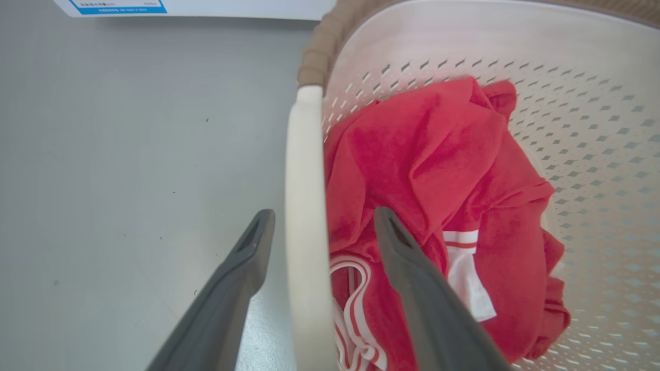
point column 336, row 103 ↔ point column 455, row 189 distance (millimetres): 85
distant one of point column 336, row 103, point column 61, row 290: point column 61, row 290
closer one (point column 455, row 189, point column 261, row 347): point column 455, row 189
range to point column 126, row 276 (millimetres): 189
camera depth of point column 248, row 147 (millimetres): 216
point column 459, row 247 depth (from camera) (millimetres): 168
true distance point column 61, row 290 to point column 248, row 147 (millimetres): 180
Distance (point column 459, row 247, point column 126, row 276) (millimetres): 248
